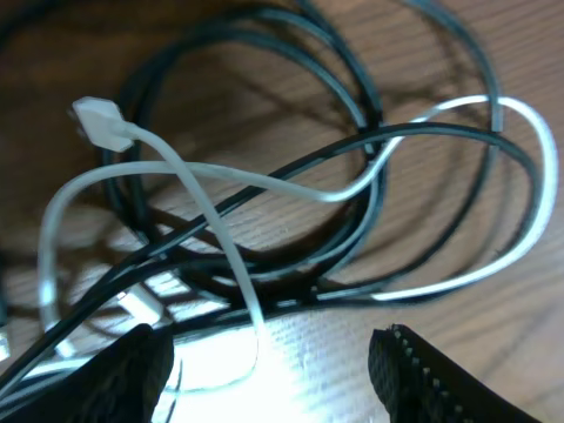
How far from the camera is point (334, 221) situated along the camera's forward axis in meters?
0.17

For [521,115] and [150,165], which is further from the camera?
[521,115]

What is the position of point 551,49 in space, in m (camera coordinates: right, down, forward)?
(0.131, -0.079, 0.187)

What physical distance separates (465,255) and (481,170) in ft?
0.14

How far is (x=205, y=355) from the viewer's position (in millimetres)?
157

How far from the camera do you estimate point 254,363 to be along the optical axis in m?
0.17

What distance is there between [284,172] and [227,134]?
26 mm

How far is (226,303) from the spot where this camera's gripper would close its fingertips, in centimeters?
6.3

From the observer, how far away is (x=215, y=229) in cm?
14.5

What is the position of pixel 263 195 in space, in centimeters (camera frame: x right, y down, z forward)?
(-0.7, -0.6, 15.2)

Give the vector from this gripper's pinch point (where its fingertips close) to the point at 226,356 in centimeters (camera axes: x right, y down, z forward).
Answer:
(-2.1, 2.8, 6.6)

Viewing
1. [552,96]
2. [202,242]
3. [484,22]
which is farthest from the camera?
[552,96]

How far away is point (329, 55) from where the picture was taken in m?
0.15

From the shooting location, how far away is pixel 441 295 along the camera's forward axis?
195 mm

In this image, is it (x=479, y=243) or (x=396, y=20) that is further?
(x=479, y=243)

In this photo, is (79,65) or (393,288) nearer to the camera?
(79,65)

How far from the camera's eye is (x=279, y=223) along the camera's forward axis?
0.16 meters

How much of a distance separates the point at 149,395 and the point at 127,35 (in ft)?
0.36

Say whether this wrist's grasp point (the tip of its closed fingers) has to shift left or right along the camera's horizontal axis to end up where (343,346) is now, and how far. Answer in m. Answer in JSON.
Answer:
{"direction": "right", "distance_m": 0.032}

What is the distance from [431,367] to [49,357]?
0.431 ft

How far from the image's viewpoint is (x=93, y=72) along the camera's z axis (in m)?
0.12

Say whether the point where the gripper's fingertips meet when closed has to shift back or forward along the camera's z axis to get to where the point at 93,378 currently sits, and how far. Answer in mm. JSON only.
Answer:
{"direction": "back", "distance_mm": 29}

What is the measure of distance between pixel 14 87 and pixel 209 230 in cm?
7.9

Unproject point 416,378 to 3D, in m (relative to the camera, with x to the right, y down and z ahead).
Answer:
(0.029, 0.036, 0.081)

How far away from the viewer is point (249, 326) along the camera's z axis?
0.16 meters

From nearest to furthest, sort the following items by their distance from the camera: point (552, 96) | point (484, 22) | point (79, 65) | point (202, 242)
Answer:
point (79, 65) → point (202, 242) → point (484, 22) → point (552, 96)

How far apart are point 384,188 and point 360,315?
0.200ft
